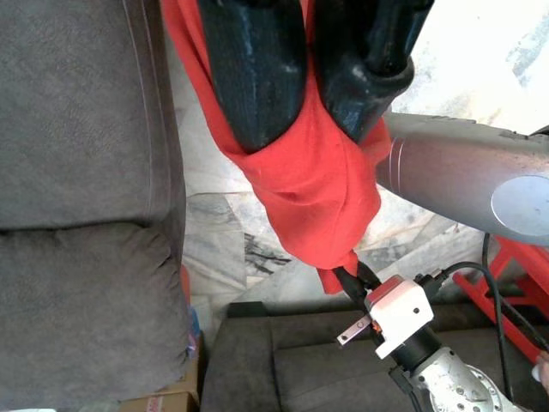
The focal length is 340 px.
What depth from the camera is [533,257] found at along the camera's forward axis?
3.288ft

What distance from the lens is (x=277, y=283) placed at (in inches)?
48.57

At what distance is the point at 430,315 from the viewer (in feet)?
0.896

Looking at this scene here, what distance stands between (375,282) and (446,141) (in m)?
0.145

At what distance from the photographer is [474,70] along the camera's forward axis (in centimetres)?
85.1

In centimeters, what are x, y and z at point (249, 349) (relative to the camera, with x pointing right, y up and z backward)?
(-8.5, -46.1, -108.4)

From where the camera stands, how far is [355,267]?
0.328m

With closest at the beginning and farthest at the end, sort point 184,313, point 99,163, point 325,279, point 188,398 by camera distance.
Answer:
point 325,279
point 99,163
point 184,313
point 188,398

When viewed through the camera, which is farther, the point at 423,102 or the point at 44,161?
the point at 423,102

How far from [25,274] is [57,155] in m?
0.159

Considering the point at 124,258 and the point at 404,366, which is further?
the point at 124,258

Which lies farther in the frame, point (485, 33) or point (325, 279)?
point (485, 33)

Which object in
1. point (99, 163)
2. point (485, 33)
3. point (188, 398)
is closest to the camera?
point (99, 163)

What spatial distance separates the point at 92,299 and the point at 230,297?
0.848 meters

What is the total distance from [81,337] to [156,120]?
0.302 m

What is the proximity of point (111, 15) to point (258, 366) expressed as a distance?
979 millimetres

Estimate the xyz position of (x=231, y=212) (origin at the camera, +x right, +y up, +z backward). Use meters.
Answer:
(-0.135, -0.021, -1.028)

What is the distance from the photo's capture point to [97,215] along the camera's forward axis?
1.547 feet

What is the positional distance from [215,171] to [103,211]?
486 millimetres

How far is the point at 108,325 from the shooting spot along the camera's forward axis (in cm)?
43.9

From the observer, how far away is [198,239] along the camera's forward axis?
1.072 metres

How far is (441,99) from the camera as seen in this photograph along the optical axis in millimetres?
886

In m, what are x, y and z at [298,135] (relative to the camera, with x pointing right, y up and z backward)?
(0.004, 0.014, -0.069)
